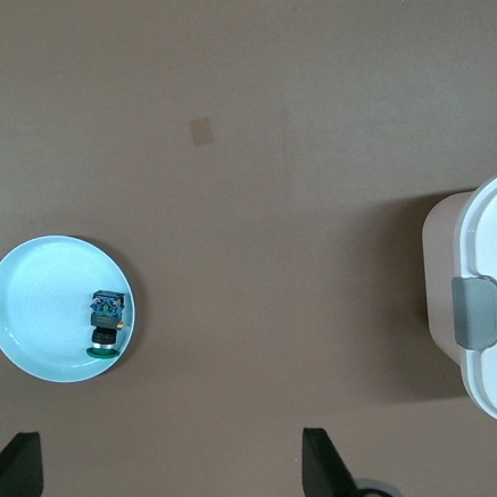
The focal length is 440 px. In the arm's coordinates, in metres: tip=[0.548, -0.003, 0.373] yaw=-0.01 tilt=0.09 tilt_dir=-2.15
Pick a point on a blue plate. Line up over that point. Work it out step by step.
Blue plate: at (43, 286)
Going straight down, the gripper lands at: (210, 270)
Error right in the picture ≈ -0.208 m
Error up in the picture ≈ -0.018 m
Picture right, in the arm's axes = (cos(yaw), sin(yaw)) = (cos(-0.01), sin(-0.01)) = (1.000, -0.010)
Picture up, in the arm's axes = (-sin(yaw), cos(yaw)) = (0.010, 1.000)
Move = error right * picture right + error up * picture up = -0.208 * (1.000, -0.010) + (-0.018) * (0.010, 1.000) = (-0.208, -0.016) m
Target = tip + move = (0.548, -0.003) + (-0.208, -0.016) = (0.340, -0.019) m
Length of the move = sqrt((-0.208)^2 + (-0.016)^2) = 0.209 m
Lined up before the move (within 0.02 m)? 0.209 >= 0.02, so no
